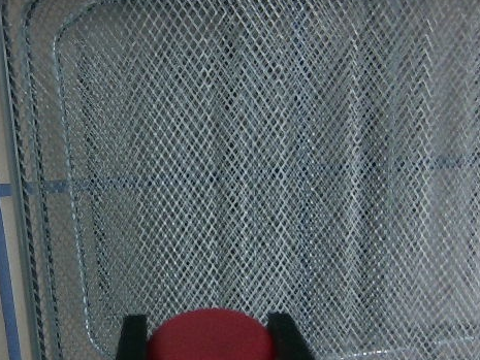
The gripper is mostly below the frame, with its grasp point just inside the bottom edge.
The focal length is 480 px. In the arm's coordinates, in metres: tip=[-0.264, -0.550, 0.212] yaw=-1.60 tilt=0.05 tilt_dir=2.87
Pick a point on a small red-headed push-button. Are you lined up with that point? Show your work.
Small red-headed push-button: at (210, 352)
Spot straight below the gripper: (207, 346)
Gap right in the picture ≈ -0.001 m
Gap up in the picture ≈ 0.012 m
Picture right, in the arm's axes = (cos(yaw), sin(yaw)) = (cos(-1.60), sin(-1.60)) = (-0.029, -1.000)
Picture up, in the arm's axes = (-sin(yaw), cos(yaw)) = (1.000, -0.029)
Move = gap right * picture right + gap up * picture up = -0.001 * (-0.029, -1.000) + 0.012 * (1.000, -0.029) = (0.012, 0.001) m
New position = tip + move = (-0.264, -0.550) + (0.012, 0.001) = (-0.252, -0.549) m
Distance to move = sqrt(0.012^2 + 0.001^2) = 0.012 m
Lined up (within 0.02 m)? 0.012 < 0.02, so yes
